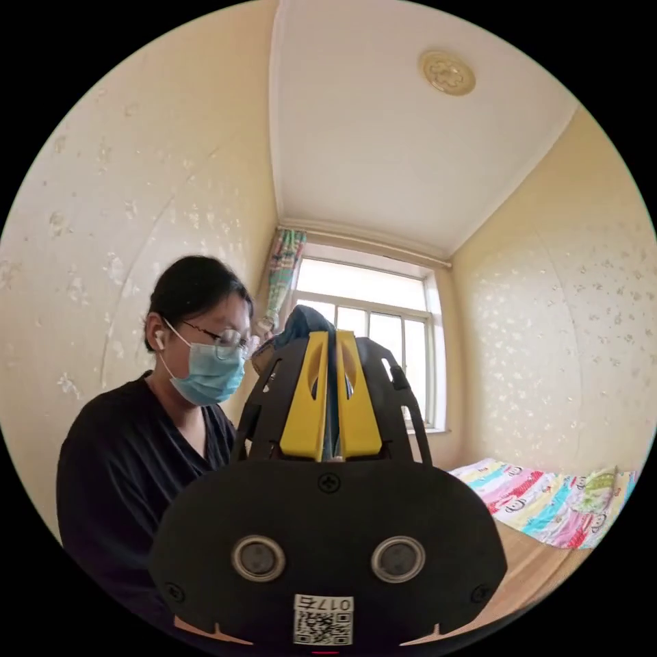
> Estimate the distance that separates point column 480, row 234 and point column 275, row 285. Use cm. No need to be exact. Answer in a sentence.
That's roughly 257cm.
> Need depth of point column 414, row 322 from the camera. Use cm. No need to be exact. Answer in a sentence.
I'd estimate 238cm.
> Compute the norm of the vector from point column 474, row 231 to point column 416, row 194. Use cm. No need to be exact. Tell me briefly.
99cm or so.
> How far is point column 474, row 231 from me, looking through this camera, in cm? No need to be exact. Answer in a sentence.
It's 189cm away.
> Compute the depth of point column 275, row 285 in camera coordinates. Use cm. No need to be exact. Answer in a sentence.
Point column 275, row 285 sits about 189cm away.
